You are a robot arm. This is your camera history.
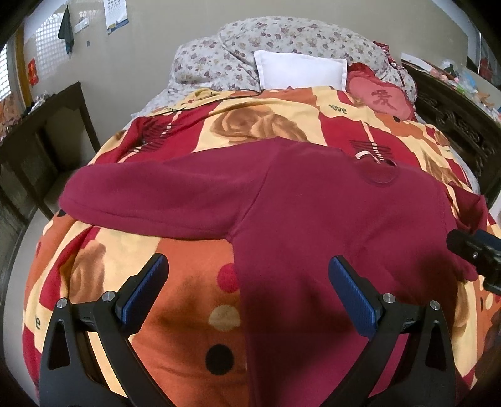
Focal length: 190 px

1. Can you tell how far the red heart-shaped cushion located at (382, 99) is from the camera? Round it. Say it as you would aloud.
Sixty-one centimetres
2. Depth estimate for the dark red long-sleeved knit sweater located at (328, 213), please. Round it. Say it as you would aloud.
Twenty-one centimetres
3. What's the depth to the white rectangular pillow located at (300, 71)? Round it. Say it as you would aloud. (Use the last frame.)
Sixty-two centimetres
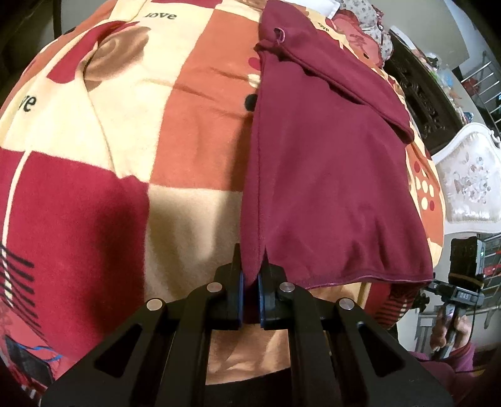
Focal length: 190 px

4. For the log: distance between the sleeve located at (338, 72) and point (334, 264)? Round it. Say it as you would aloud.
Twenty-nine centimetres
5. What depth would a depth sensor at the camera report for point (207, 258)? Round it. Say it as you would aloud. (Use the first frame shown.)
Twenty centimetres
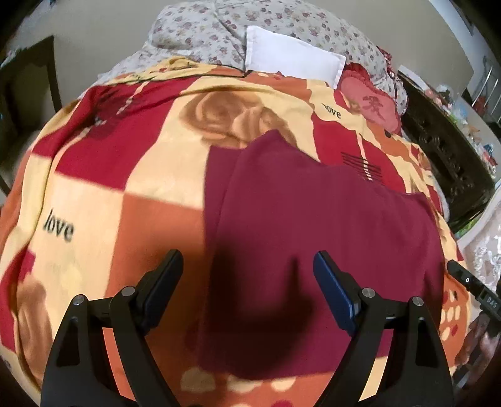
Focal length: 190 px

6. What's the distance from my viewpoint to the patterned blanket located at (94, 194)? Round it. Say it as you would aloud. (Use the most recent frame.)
Fifteen centimetres
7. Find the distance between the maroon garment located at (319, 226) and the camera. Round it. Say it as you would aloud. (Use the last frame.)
Sixteen centimetres
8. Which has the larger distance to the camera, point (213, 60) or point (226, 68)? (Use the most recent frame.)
Point (213, 60)
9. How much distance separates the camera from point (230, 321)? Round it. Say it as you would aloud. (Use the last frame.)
Twelve centimetres
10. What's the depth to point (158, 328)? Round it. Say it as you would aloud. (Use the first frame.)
Fifteen centimetres
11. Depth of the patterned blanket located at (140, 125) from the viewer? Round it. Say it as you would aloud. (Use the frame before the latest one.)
Thirteen centimetres
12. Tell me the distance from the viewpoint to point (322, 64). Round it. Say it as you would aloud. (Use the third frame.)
Fifty-five centimetres
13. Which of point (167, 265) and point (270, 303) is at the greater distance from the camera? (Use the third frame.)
Point (270, 303)
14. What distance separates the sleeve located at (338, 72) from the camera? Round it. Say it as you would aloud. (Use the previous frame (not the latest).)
Twenty-three centimetres
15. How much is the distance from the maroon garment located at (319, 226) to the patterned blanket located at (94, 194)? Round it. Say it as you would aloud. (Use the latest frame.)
Twenty-two centimetres
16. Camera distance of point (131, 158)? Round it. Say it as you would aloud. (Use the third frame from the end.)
Twenty-nine centimetres
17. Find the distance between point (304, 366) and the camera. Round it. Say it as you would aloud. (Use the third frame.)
Ten centimetres
